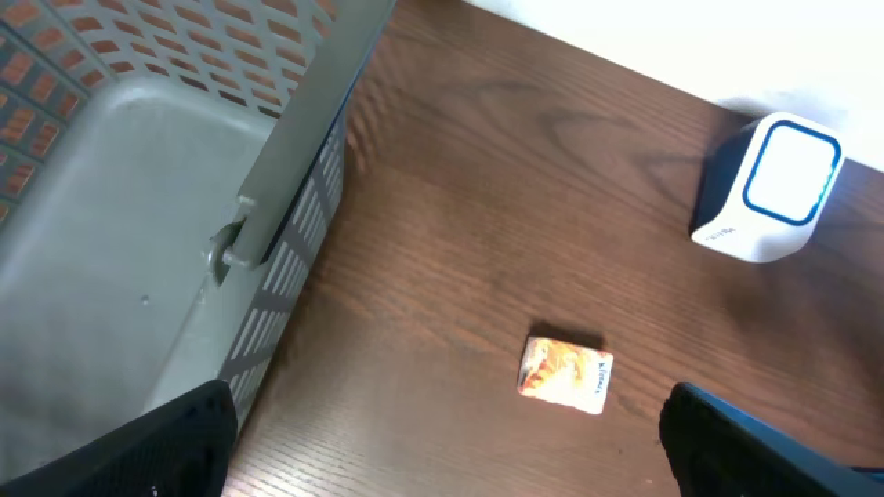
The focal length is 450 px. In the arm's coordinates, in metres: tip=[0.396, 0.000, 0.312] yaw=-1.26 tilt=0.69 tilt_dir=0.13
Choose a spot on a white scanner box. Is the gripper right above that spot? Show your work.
White scanner box: pixel (768, 188)
Where the gripper would land: (392, 364)
Offset right in the image ≈ 0.332 m
Offset up in the image ≈ 0.158 m
Image right, in the arm's axes = (cos(yaw), sin(yaw)) = (cos(-1.26), sin(-1.26)) = (0.306, -0.952)
Image up, in the arm's axes = (-sin(yaw), cos(yaw)) = (0.952, 0.306)
Move = offset right × image right + offset up × image up = 0.332 × (0.306, -0.952) + 0.158 × (0.952, 0.306) = (0.252, -0.268) m
New position = tip + move = (0.396, 0.000) + (0.252, -0.268) = (0.648, -0.268) m
Length of the move = √(0.252² + (-0.268)²) = 0.368 m
Lined up (within 0.02 m)? 0.368 ≥ 0.02, so no
